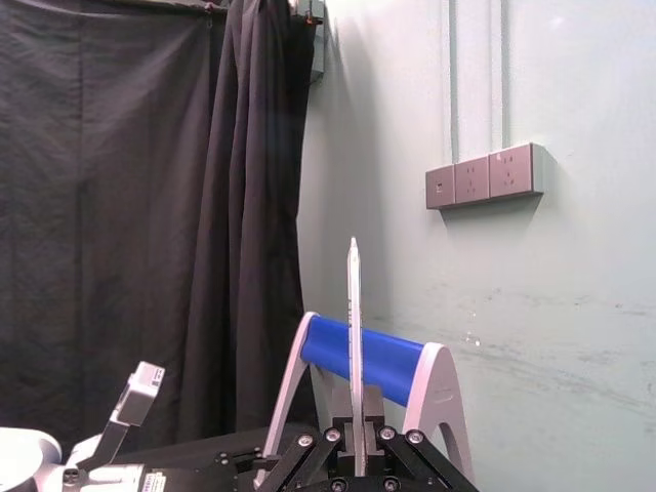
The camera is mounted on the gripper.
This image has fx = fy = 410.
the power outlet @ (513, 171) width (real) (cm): 9.0
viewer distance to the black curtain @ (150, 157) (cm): 124.8
